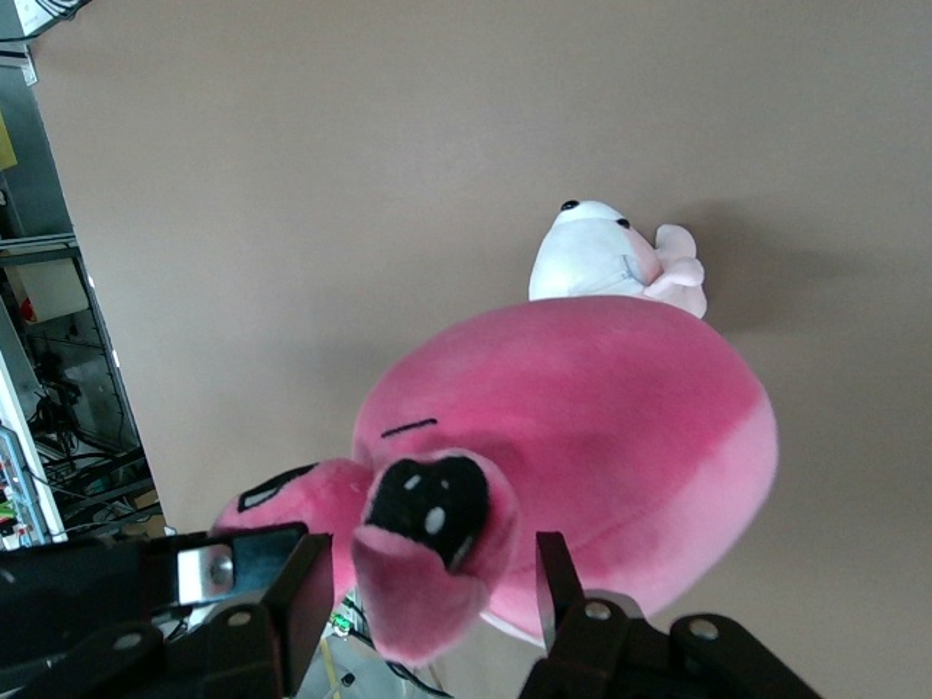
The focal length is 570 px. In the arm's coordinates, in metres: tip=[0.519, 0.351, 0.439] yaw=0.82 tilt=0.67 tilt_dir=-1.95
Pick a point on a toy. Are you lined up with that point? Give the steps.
Toy: pixel (583, 423)
Spot straight below the gripper: (432, 556)
Offset right in the picture ~ 0.018 m
Offset up in the picture ~ 0.023 m
Picture right, in the arm's axes = (cos(yaw), sin(yaw)) = (cos(0.82), sin(0.82)) = (0.682, 0.731)
Picture up, in the arm's axes = (-sin(yaw), cos(yaw)) = (-0.731, 0.682)
Move = offset right * picture right + offset up * picture up = 0.018 * (0.682, 0.731) + 0.023 * (-0.731, 0.682) = (-0.005, 0.029) m
Target = tip + move = (0.519, 0.351) + (-0.005, 0.029) = (0.514, 0.380) m
Distance to move = sqrt((-0.005)**2 + 0.029**2) = 0.029 m
Lined up (within 0.02 m)? 0.029 >= 0.02, so no
